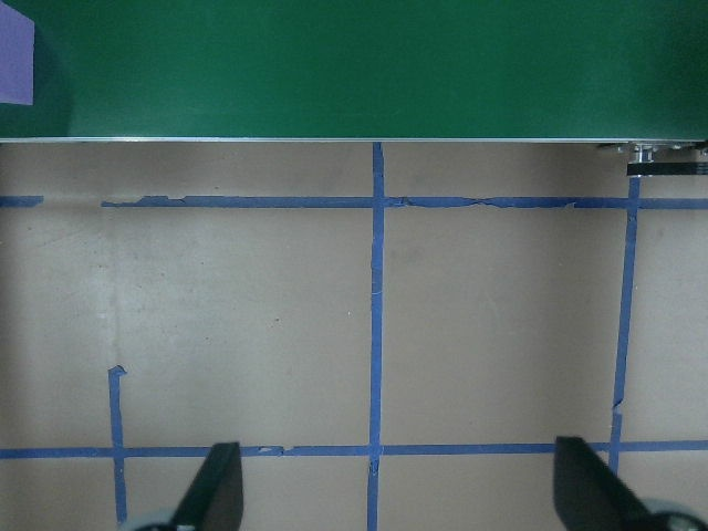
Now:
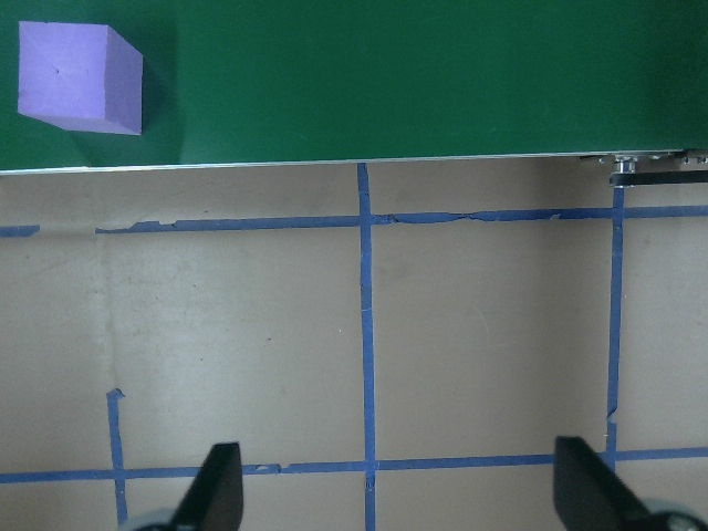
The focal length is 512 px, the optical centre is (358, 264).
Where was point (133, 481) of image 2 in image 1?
[132, 460]
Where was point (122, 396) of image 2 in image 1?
[124, 373]
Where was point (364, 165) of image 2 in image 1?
[379, 145]
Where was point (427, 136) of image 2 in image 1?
[449, 116]
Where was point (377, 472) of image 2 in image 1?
[381, 457]
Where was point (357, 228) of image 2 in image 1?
[370, 210]
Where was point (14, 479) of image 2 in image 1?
[11, 455]
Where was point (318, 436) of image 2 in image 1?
[322, 419]
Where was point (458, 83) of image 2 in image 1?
[482, 63]
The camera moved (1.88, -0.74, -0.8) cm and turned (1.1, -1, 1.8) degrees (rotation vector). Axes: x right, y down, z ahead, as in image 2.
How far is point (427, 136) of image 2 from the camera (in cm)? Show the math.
Match in image 1: (449, 116)
Lens distortion: small
With the camera's turn undone = (449, 116) rotated by (-1.1, 1, -1.8) degrees = (453, 123)
Shift in x = 453 - 427 = 26 px
Pixels from centre = 453 - 358 = 95 px
Depth = (focal length × move right - pixels from centre × move ahead) / shift = (512 × 1.88 - 95 × (-0.8)) / 26 = (962.56 - (-76)) / 26 = 1038.56 / 26 = 39.9 cm
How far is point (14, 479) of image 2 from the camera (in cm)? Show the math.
Match in image 1: (11, 455)
Lens distortion: small
With the camera's turn undone = (11, 455) rotated by (-1.1, 1, -1.8) degrees = (28, 475)
Shift in x = 28 - 14 = 14 px
Pixels from centre = 28 - 358 = -330 px
Depth = (focal length × move right - pixels from centre × move ahead) / shift = (512 × 1.88 - (-330) × (-0.8)) / 14 = (962.56 - 264) / 14 = 698.56 / 14 = 49.9 cm
